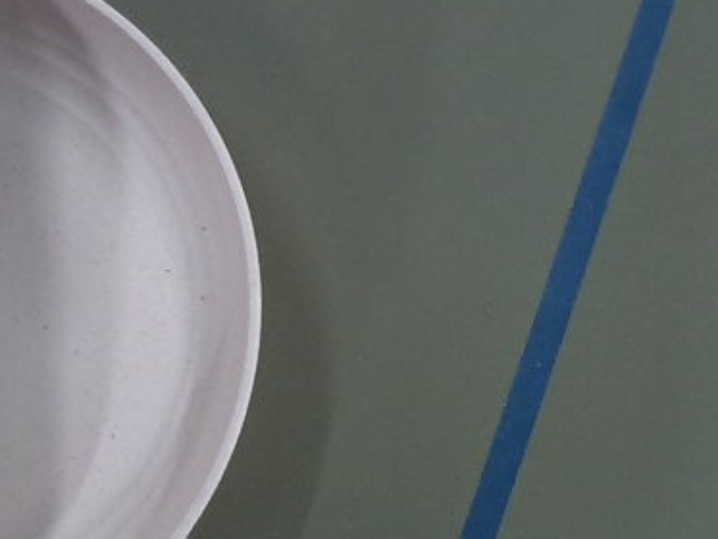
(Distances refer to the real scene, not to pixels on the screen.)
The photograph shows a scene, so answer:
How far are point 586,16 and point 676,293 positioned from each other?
0.299 ft

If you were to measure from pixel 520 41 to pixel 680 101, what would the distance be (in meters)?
0.054

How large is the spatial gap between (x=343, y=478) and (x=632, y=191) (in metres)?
0.124

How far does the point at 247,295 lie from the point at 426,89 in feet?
0.288

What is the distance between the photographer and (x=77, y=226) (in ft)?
0.847

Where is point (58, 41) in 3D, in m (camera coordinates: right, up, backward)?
(-0.083, 0.063, -0.252)

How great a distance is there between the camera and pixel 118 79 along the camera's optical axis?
253 mm

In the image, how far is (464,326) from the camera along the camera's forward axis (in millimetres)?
268

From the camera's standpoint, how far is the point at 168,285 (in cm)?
25.6

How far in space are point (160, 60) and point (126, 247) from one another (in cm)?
5.4

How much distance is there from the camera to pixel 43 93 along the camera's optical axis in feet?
0.848

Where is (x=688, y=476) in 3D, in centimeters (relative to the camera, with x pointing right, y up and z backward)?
(9.9, -6.3, -26.6)

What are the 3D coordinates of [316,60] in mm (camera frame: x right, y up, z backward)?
(-13, 64, -273)

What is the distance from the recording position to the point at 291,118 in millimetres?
271

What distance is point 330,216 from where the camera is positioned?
0.882 feet

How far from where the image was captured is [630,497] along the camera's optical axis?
265mm

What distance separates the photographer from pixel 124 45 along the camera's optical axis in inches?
9.60

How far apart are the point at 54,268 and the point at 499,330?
0.130 metres
